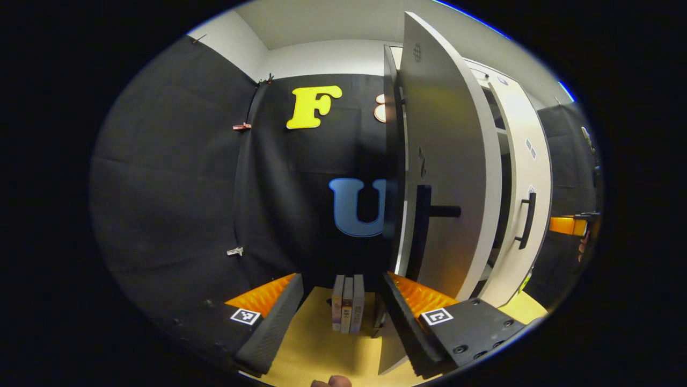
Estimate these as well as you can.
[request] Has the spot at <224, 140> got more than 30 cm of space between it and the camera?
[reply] yes
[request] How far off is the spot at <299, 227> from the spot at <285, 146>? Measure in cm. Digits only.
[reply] 45.6
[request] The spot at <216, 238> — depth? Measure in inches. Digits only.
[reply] 22.0
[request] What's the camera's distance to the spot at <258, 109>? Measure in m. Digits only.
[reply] 0.786
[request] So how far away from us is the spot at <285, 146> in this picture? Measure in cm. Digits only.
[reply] 79.2
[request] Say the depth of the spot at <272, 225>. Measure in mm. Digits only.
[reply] 764
